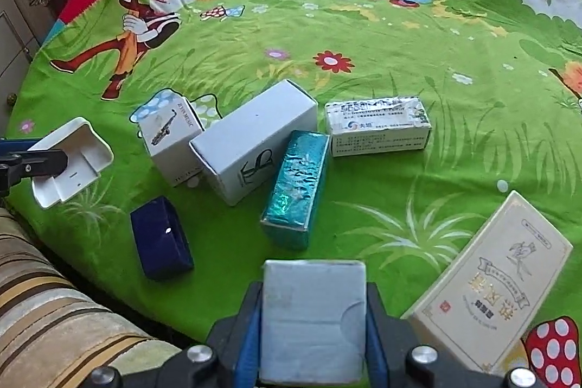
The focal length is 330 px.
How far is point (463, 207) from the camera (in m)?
0.218
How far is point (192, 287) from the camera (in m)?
0.200
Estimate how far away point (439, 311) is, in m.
0.138
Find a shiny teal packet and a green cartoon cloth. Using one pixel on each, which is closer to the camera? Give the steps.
Shiny teal packet: pixel (288, 215), depth: about 18.6 cm
Green cartoon cloth: pixel (548, 97), depth: about 27.6 cm
Compare the depths: 18.6 < 27.6
Closer: shiny teal packet
